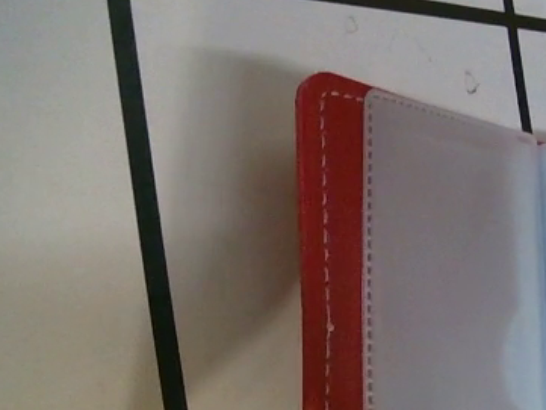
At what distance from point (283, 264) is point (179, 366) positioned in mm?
27

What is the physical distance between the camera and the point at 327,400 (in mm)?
91

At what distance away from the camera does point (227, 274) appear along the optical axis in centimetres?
10.7

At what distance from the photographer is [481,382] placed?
117mm

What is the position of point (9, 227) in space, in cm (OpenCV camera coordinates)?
(-3.9, 0.4, 9.3)

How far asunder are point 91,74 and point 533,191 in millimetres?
98

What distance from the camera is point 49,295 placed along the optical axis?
0.093 m

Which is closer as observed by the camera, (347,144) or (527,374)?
(347,144)

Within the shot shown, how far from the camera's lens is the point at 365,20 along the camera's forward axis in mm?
130

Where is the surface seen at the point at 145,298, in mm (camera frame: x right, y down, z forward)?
(-21, 16, 100)

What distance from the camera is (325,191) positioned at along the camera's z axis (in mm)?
95

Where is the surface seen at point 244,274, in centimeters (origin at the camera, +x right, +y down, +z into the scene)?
(-0.5, 1.3, 10.8)

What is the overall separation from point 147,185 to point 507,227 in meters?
0.077

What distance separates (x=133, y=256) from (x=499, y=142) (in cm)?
8.1

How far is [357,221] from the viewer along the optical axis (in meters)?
0.098

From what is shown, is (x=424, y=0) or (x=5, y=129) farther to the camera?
(x=424, y=0)

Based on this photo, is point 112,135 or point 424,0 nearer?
point 112,135

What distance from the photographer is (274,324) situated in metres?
0.110

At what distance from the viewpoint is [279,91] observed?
0.387 ft

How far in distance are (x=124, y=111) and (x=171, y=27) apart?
1.8 centimetres
